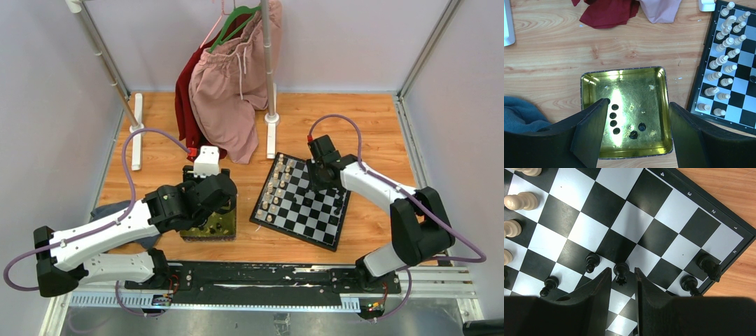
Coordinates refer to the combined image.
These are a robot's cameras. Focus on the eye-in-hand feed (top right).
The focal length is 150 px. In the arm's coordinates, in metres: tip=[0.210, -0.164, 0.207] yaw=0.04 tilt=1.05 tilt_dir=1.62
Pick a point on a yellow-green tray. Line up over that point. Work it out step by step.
Yellow-green tray: pixel (623, 70)
Spot straight below the gripper: (639, 108)
Error right in the image ≈ -0.032 m
Error up in the image ≈ 0.074 m
Image right, in the arm's axes = (cos(yaw), sin(yaw)) = (cos(0.04), sin(0.04)) = (0.999, 0.040)
Image up, in the arm's axes = (-sin(yaw), cos(yaw)) = (-0.040, 0.999)
Move = error right × image right + error up × image up = -0.032 × (0.999, 0.040) + 0.074 × (-0.040, 0.999) = (-0.035, 0.073) m
Goal = tip + move = (0.210, -0.164) + (-0.035, 0.073) = (0.175, -0.091) m
Distance to move = √((-0.035)² + 0.073²) = 0.081 m
Lined up before the move (within 0.02 m)? 0.081 ≥ 0.02, so no
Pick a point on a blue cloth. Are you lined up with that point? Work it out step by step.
Blue cloth: pixel (512, 115)
Spot straight below the gripper: (639, 108)
Error right in the image ≈ -0.251 m
Error up in the image ≈ -0.020 m
Image right, in the arm's axes = (cos(yaw), sin(yaw)) = (cos(0.04), sin(0.04)) = (0.999, 0.040)
Image up, in the arm's axes = (-sin(yaw), cos(yaw)) = (-0.040, 0.999)
Move = error right × image right + error up × image up = -0.251 × (0.999, 0.040) + (-0.020) × (-0.040, 0.999) = (-0.250, -0.030) m
Goal = tip + move = (0.210, -0.164) + (-0.250, -0.030) = (-0.040, -0.194) m
Distance to move = √((-0.250)² + (-0.030)²) = 0.252 m
Lined up (within 0.02 m)? 0.252 ≥ 0.02, so no
